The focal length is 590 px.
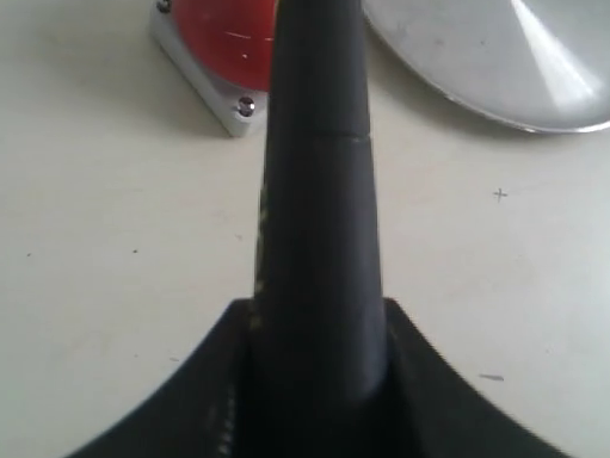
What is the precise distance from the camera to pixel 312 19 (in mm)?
117

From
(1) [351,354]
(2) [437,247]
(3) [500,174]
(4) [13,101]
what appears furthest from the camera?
(3) [500,174]

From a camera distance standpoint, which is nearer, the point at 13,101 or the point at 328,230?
the point at 328,230

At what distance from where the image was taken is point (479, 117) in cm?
37.4

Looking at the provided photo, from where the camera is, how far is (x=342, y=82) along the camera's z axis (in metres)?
0.11

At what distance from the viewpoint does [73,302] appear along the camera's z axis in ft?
0.92

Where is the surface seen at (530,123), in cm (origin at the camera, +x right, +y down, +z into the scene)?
(14.3, -6.7, 36.9)

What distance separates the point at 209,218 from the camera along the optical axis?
0.31m

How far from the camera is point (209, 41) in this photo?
11.14 inches

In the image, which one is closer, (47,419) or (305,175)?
(305,175)

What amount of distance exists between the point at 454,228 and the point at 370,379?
0.27m

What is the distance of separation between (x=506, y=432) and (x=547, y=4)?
42.2cm

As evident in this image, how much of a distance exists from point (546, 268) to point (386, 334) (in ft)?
0.95

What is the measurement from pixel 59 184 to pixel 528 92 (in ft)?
0.97

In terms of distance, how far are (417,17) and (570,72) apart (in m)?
0.12

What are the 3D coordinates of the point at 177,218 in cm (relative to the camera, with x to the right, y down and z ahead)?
(-6.6, -0.5, 30.4)

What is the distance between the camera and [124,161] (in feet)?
1.00

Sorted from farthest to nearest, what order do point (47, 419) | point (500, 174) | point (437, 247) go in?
point (500, 174)
point (437, 247)
point (47, 419)

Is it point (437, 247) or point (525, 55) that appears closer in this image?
point (437, 247)

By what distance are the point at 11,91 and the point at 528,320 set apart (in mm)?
306

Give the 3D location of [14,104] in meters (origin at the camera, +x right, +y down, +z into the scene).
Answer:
(-0.148, -0.064, 0.299)

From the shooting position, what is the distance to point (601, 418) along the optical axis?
0.33 meters

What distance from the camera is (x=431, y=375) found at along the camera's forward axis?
0.08 metres
